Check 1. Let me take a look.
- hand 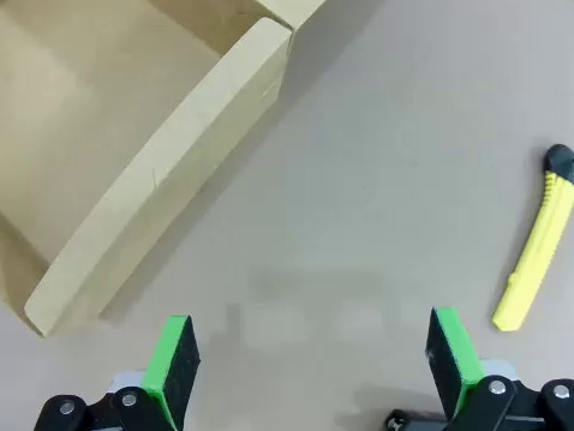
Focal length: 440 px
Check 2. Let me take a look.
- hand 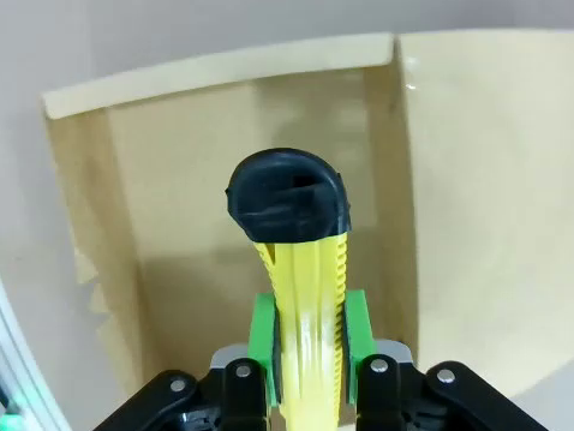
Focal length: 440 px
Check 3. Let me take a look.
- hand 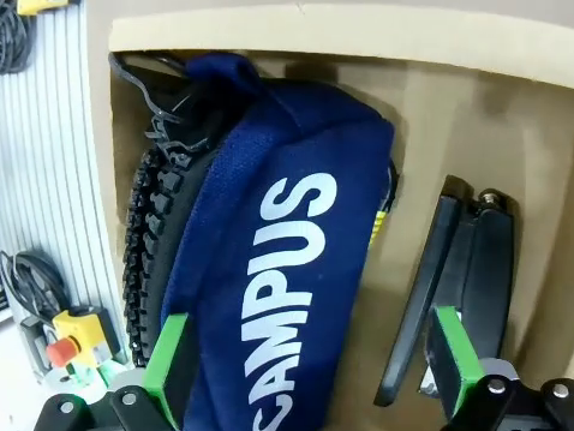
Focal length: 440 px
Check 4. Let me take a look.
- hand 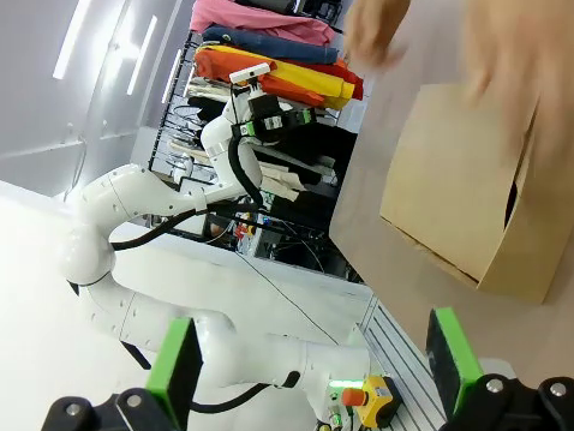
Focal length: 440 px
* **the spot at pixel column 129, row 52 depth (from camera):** 4500 mm
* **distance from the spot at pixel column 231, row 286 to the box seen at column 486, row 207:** 1686 mm
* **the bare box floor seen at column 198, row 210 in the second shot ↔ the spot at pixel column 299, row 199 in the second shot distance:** 195 mm
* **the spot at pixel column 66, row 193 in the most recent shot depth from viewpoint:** 4033 mm
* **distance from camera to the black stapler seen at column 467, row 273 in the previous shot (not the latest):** 183 mm
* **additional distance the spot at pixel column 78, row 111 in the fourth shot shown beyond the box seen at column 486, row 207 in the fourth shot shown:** 3334 mm
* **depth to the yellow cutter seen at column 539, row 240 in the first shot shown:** 273 mm
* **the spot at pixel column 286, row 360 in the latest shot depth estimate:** 876 mm
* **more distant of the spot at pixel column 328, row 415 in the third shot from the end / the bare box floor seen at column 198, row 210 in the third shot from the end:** the bare box floor seen at column 198, row 210 in the third shot from the end
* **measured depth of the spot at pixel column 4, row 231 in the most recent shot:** 1698 mm
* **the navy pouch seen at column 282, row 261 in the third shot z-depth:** 175 mm
